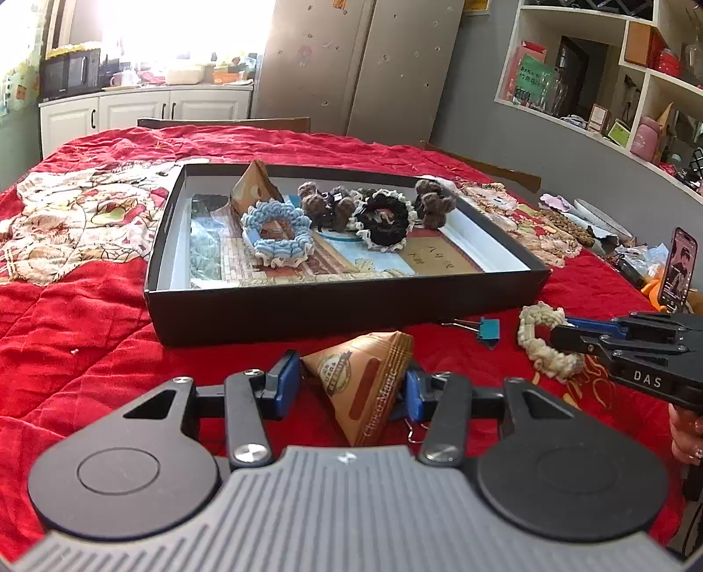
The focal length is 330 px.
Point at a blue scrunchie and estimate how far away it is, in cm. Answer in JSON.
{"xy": [277, 253], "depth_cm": 23.2}
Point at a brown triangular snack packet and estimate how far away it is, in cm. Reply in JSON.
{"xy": [362, 372], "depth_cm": 13.0}
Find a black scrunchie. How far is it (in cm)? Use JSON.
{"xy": [386, 233], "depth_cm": 29.1}
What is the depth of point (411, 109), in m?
1.475
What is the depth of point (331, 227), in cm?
31.0
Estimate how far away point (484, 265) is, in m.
0.318
